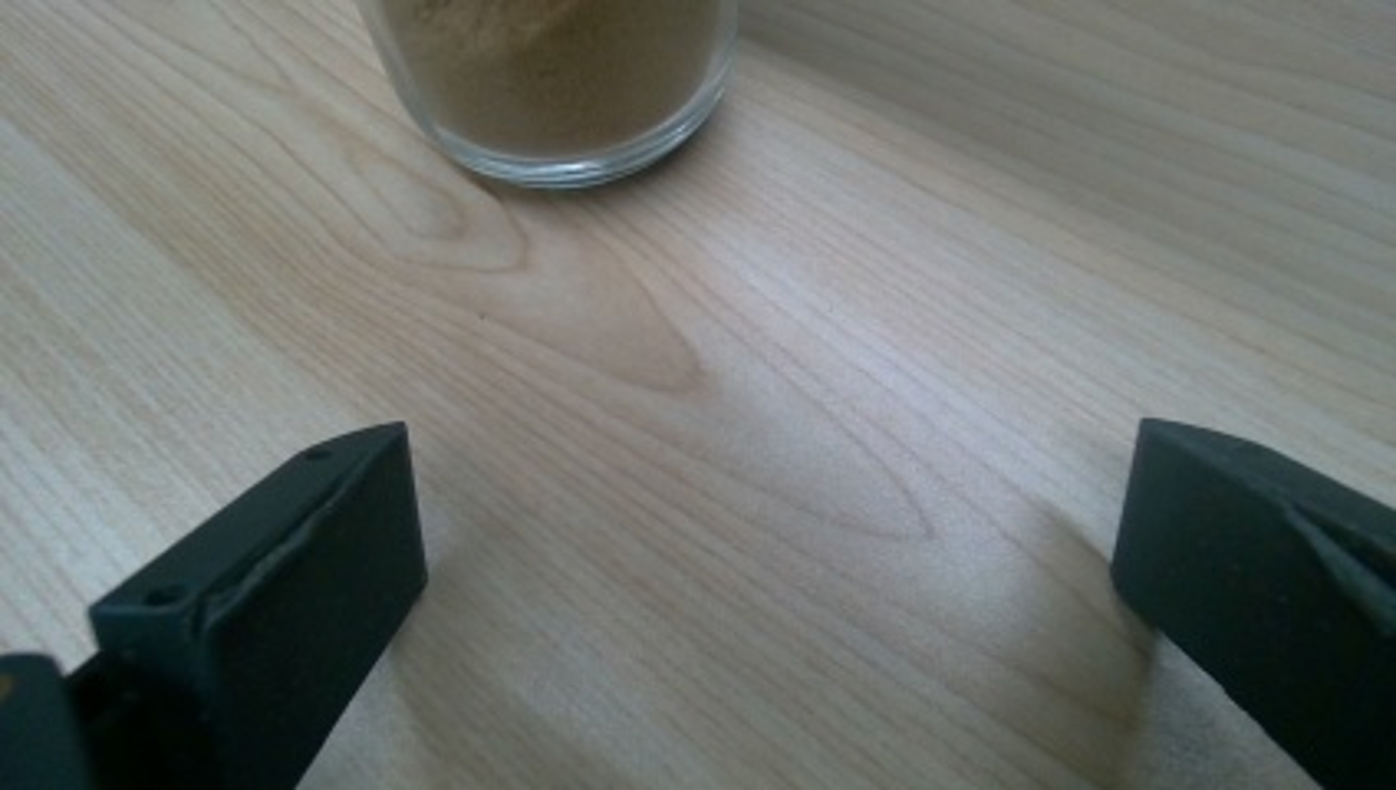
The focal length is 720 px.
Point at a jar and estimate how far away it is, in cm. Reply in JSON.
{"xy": [554, 90], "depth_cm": 12.9}
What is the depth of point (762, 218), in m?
0.153
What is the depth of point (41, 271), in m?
0.143
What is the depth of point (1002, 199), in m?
0.156
